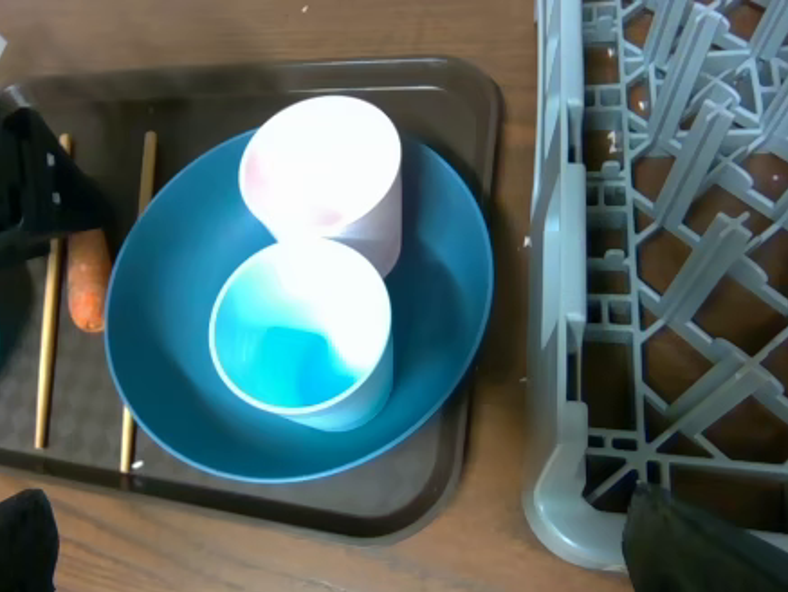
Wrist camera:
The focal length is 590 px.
Question: Measure the gap from the fingertips to the grey lattice plastic rack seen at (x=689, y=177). Tell me briefly.
Answer: Something like 0.25 m.

Question: Measure the gap from the fingertips to the round blue plate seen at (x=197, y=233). Tell me briefly.
Answer: Something like 0.28 m.

